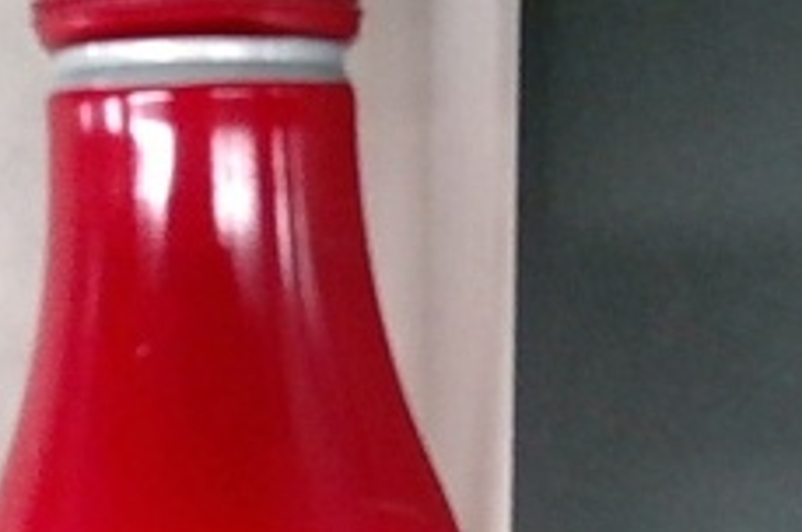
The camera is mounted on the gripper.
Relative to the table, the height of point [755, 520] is 0 millimeters.
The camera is 175 millimeters above the table.
